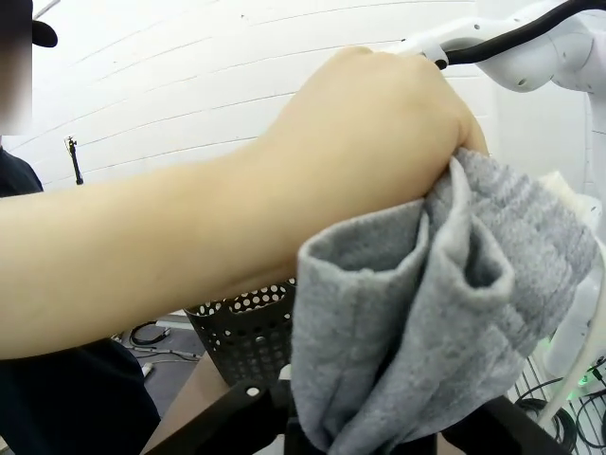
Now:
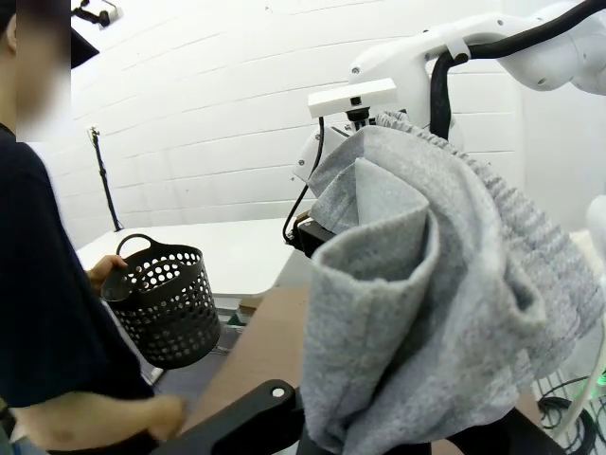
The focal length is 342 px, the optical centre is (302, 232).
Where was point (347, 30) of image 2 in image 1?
[320, 37]
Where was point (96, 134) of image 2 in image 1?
[73, 143]
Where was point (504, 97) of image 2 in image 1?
[478, 100]
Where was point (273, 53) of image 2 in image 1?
[247, 61]
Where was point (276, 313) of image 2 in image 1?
hidden
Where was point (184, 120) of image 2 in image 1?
[159, 129]
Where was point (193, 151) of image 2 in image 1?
[168, 159]
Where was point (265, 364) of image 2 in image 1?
hidden
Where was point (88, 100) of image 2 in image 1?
[65, 109]
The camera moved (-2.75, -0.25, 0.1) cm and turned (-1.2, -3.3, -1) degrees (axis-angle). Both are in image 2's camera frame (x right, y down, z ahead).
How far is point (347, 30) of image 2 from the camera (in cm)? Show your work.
Match in image 1: (320, 37)
Lens distortion: too large to triangulate
Estimated depth ≈ 149.2 cm
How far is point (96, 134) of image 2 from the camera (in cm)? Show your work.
Match in image 1: (73, 143)
Lens distortion: too large to triangulate
Estimated depth ≈ 144.8 cm
